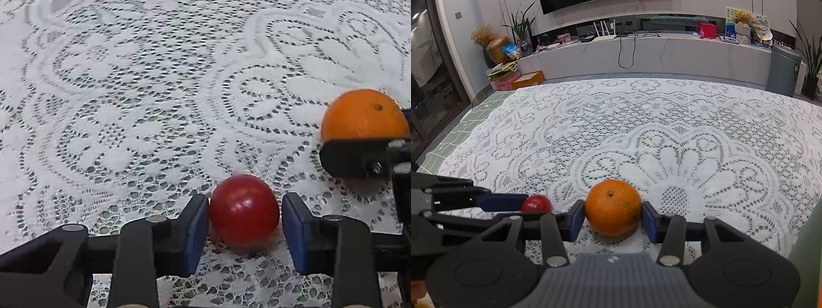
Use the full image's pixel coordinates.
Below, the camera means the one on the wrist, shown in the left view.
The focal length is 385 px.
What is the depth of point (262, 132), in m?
0.215
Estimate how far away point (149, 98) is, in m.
0.225
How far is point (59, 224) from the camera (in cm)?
16.1
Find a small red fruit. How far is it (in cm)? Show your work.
Pixel: (245, 212)
Edges: (244, 174), (244, 254)
Size in the image = 254 - 174 = 80 px
Physical size ≈ 3.5 cm
Distance = focal length · physical size / size in the image = 385 · 3.5 / 80 = 16.8 cm
